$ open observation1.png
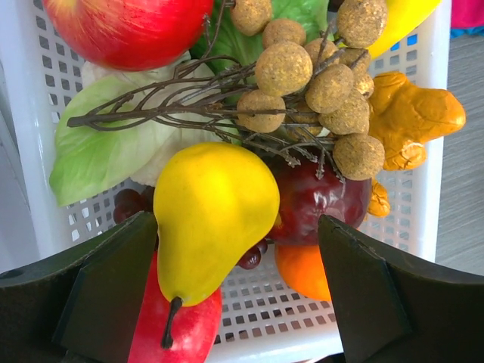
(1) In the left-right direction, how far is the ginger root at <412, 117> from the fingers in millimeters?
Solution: right: 113mm
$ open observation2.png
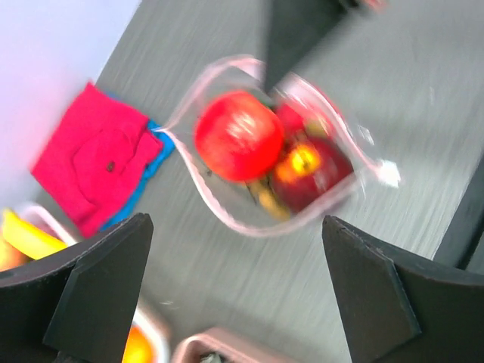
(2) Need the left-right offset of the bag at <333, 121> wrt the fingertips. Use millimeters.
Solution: right: 75mm
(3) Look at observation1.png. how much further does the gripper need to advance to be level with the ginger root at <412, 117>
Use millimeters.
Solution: approximately 71mm
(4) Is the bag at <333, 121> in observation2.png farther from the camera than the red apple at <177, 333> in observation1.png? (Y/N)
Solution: Y
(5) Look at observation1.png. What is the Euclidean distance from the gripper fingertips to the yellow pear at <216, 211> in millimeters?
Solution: approximately 15mm
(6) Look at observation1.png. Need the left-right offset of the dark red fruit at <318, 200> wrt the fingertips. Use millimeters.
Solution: right: 49mm
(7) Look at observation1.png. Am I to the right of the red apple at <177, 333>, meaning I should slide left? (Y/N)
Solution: Y
